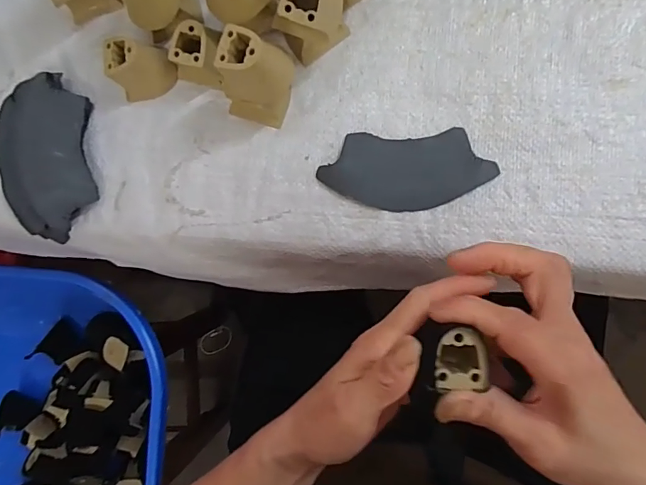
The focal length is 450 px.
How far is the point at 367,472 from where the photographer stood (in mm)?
387

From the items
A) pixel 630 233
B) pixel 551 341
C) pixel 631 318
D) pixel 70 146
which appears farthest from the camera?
pixel 631 318

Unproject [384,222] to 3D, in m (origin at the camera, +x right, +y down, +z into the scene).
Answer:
(0.046, -0.015, 0.336)

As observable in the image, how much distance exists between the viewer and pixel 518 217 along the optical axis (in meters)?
0.32

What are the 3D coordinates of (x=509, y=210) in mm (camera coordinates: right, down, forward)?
(134, -23, 324)

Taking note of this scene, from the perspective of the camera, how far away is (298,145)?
1.141 ft

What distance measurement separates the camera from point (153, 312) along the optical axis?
3.330 ft

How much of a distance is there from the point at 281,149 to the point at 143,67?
0.12 meters

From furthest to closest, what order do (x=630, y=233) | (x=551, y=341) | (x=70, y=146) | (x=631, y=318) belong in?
(x=631, y=318)
(x=70, y=146)
(x=630, y=233)
(x=551, y=341)

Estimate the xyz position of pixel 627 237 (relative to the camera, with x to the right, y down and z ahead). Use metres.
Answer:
(0.211, -0.003, 0.313)

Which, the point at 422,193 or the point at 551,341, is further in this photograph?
the point at 422,193

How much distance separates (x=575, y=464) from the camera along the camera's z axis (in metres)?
0.21

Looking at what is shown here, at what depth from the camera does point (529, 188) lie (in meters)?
0.32

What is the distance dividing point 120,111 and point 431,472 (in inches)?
15.77

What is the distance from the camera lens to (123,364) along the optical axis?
1.673 ft

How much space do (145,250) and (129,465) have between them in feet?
1.18

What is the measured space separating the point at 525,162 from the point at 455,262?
0.433 ft

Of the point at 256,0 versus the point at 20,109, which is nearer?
the point at 256,0

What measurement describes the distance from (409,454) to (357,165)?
0.853ft

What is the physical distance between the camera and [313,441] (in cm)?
24.1

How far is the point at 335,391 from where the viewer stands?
23.4 cm

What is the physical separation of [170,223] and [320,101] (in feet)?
0.50

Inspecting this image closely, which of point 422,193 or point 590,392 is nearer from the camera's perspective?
point 590,392
